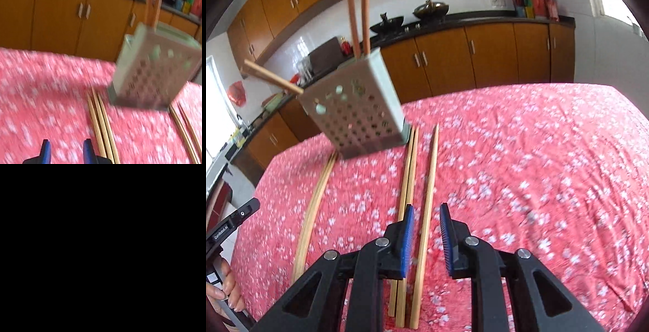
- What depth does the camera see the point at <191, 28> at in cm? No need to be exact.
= 159
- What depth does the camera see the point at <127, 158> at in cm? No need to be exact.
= 22
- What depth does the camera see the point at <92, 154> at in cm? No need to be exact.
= 10
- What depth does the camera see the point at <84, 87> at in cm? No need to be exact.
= 32
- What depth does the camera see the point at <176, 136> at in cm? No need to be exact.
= 29
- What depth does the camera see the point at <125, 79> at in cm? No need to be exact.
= 27
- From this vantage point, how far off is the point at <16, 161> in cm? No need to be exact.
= 17
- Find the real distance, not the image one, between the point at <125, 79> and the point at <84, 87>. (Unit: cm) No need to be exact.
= 8
